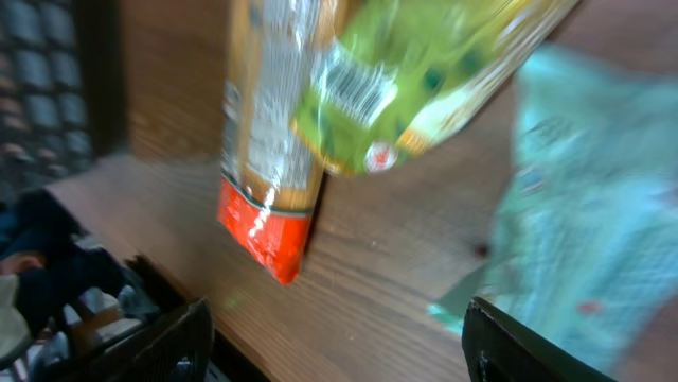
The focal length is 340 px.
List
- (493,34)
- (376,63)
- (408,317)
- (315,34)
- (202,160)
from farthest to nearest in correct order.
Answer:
(202,160) → (408,317) → (315,34) → (376,63) → (493,34)

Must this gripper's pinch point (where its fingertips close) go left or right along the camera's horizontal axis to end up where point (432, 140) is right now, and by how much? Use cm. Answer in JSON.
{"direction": "right", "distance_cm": 4.4}

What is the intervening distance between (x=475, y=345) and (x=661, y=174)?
0.320 ft

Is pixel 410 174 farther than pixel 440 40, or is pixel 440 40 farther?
pixel 410 174

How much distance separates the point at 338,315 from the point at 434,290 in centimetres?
8.6

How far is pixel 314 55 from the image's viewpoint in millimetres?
175

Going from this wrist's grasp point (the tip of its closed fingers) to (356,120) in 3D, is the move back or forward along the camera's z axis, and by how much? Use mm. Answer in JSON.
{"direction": "forward", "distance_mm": 54}

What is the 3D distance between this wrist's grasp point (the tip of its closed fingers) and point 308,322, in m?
0.200

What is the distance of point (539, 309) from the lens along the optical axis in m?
0.154

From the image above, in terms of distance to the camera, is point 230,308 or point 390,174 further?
point 230,308

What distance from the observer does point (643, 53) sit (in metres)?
0.123

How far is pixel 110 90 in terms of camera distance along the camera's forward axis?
354 millimetres

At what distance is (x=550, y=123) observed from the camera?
0.140 meters

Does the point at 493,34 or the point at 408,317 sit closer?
the point at 493,34

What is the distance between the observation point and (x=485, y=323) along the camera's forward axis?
0.081 meters

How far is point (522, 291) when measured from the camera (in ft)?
0.518

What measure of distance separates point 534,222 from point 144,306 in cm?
42.3

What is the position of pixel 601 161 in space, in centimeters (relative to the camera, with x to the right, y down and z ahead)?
(10.2, -1.1, 13.1)

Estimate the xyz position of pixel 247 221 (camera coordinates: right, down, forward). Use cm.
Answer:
(-5.9, 2.1, 23.0)

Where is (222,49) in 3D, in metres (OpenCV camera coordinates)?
(-0.085, -0.105, 0.257)

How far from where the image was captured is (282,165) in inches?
8.02

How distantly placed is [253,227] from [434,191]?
0.389ft

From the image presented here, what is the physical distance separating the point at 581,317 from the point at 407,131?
11.0cm

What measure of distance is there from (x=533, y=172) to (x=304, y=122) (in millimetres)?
102

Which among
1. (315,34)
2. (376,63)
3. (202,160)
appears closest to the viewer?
(376,63)

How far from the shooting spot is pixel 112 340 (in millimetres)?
342

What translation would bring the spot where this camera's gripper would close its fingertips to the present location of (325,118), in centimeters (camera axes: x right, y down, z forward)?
(-0.4, -6.6, 5.5)
